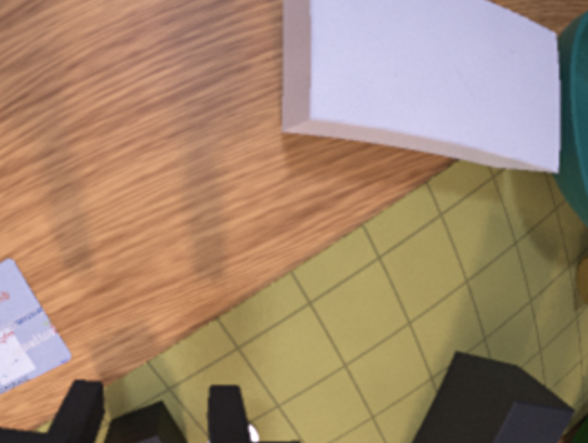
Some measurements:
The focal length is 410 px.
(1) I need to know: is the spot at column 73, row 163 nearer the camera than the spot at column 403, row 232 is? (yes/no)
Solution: yes
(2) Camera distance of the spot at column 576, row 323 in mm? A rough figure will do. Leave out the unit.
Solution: 218
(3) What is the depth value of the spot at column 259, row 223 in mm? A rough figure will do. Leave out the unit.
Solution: 167
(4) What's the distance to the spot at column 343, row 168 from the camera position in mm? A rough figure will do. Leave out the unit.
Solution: 172
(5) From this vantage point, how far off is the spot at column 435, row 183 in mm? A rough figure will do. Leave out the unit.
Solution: 181
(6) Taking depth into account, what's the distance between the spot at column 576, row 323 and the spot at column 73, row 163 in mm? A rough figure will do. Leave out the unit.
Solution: 291
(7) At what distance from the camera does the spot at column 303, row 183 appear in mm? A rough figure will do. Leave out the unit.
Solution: 169
